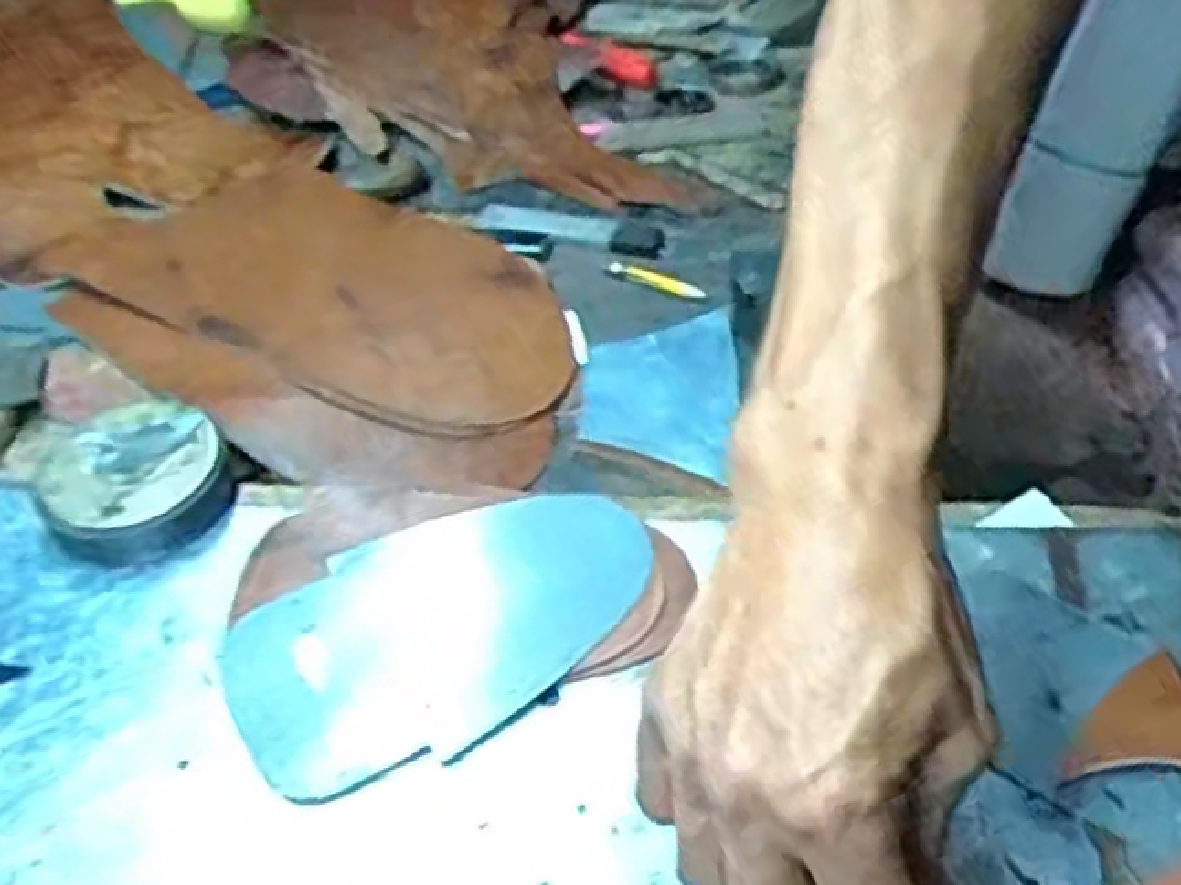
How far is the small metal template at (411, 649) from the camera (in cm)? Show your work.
Edge pixels: (229, 711), (655, 559)
Actual size ≈ 17.2 cm
Size in pixels = √((655 − 229)² + (711 − 559)²) = 452 px
Focal length ≈ 1220 px
Depth = focal length × actual size ÷ size in pixels = 1220 × 17.2 ÷ 452 = 46.4 cm
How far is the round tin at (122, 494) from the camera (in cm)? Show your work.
Edge pixels: (31, 484), (237, 484)
Actual size ≈ 8.7 cm
Size in pixels = 237 − 31 = 206 px
Depth = focal length × actual size ÷ size in pixels = 1220 × 8.7 ÷ 206 = 51.5 cm
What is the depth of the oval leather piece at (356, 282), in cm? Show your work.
Edge pixels: (120, 225), (564, 395)
Actual size ≈ 26.3 cm
Size in pixels = √((564 − 120)² + (395 − 225)²) = 475 px
Depth = focal length × actual size ÷ size in pixels = 1220 × 26.3 ÷ 475 = 67.5 cm
